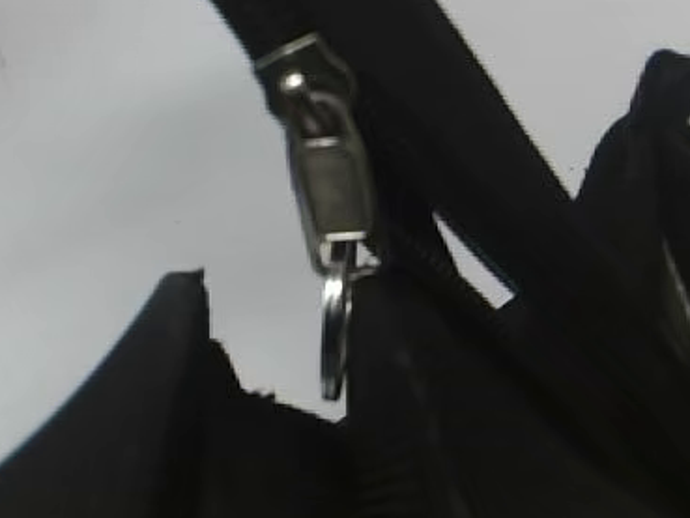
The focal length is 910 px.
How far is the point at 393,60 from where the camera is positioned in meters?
0.094

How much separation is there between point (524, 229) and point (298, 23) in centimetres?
4.0

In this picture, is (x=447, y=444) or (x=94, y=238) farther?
(x=94, y=238)

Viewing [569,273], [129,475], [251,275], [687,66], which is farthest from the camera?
[251,275]

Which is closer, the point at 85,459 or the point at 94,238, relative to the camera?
the point at 85,459

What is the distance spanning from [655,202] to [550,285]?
41 mm

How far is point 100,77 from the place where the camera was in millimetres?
388

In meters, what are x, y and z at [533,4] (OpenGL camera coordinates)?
(0.078, 0.104, -0.374)

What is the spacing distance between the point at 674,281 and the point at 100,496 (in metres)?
0.108

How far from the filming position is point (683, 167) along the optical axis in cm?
14.8

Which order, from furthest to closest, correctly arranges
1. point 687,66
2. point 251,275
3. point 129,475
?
point 251,275 > point 687,66 > point 129,475

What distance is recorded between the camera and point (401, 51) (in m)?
0.094

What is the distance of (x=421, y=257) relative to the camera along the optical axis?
0.114m

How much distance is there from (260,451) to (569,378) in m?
0.043

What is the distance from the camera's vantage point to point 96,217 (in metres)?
0.362

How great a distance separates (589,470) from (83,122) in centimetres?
33.6

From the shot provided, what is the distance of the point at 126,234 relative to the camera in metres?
0.358

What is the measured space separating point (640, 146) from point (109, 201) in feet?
0.846

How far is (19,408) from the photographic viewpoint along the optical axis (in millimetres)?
337

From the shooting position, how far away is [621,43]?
1.188 ft

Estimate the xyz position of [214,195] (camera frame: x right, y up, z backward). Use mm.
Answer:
(-52, 25, -360)

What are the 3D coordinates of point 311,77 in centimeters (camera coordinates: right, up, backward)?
(-0.3, 1.8, -9.2)

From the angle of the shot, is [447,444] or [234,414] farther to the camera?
[234,414]
